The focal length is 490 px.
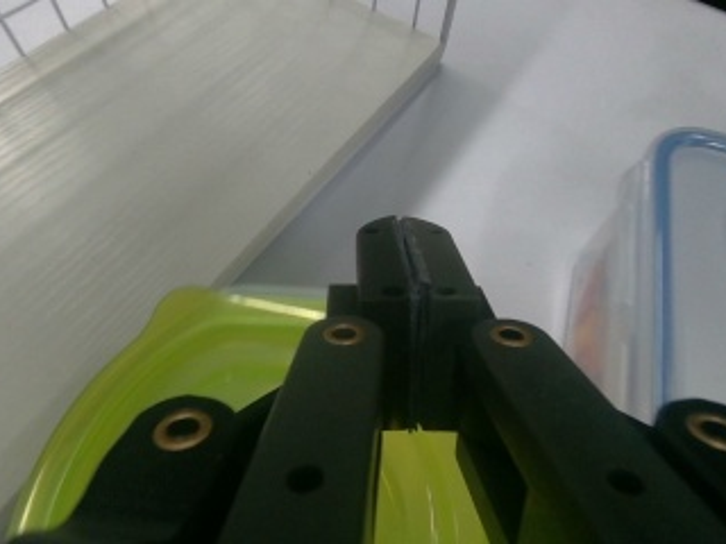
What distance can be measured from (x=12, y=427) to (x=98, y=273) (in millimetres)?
56

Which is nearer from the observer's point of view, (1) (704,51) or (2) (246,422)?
(2) (246,422)

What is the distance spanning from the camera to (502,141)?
24.4 centimetres

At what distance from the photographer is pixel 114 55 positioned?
0.769 feet

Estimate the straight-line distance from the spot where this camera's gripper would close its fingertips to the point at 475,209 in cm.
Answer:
12.1

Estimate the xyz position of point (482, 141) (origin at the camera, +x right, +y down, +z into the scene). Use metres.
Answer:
(0.059, -0.064, 0.243)

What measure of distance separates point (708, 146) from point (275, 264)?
157mm

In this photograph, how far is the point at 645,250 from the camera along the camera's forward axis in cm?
13.8

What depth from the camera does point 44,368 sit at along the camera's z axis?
0.158 m

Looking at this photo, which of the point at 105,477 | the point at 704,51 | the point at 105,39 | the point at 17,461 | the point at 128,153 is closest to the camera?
the point at 105,477

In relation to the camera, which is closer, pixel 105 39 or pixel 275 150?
pixel 275 150

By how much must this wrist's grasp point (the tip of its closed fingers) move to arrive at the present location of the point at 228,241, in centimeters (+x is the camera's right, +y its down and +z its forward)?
(-6.1, -1.4, 7.5)

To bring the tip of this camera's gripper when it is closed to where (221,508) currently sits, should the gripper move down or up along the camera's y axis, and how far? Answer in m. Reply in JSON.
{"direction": "down", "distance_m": 0.025}

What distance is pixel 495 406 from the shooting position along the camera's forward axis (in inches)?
2.68

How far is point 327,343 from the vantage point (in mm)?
77

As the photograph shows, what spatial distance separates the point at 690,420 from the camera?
62 millimetres

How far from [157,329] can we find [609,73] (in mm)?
271

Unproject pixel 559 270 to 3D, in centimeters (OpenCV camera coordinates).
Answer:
(8.4, -0.1, 20.9)

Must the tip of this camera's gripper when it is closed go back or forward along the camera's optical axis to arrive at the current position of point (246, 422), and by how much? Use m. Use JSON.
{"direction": "back", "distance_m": 0.046}

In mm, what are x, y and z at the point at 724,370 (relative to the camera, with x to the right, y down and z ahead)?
(139, 38, 187)

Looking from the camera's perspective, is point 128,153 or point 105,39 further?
point 105,39

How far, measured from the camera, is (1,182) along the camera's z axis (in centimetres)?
19.3

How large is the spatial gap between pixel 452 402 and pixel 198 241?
13.1cm

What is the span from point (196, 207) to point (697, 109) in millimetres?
269

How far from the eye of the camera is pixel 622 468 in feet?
0.173

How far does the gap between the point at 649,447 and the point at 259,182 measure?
173 mm

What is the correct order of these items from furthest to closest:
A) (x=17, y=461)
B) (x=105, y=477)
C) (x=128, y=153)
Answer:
(x=128, y=153), (x=17, y=461), (x=105, y=477)
